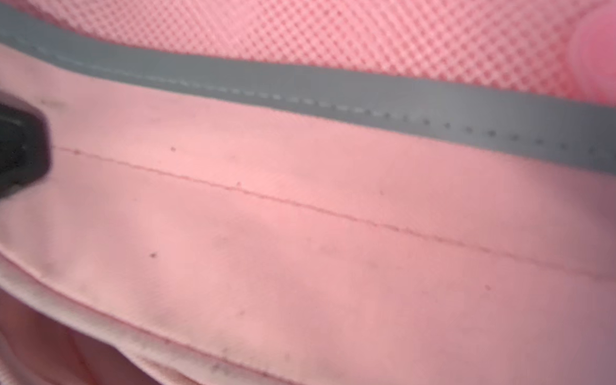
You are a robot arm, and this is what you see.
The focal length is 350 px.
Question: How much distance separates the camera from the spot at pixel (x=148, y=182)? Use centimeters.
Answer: Looks like 9.2 cm.

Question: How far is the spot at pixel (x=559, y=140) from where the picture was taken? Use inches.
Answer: Roughly 2.2 in.

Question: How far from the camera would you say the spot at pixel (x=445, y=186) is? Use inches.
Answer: Maybe 2.5 in.

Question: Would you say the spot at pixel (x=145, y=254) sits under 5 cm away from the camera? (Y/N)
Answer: N

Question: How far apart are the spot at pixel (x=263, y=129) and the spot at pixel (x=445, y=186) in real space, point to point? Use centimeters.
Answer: Just about 3.9 cm.

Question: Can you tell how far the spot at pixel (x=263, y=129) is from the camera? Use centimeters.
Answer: Roughly 7.8 cm from the viewpoint.

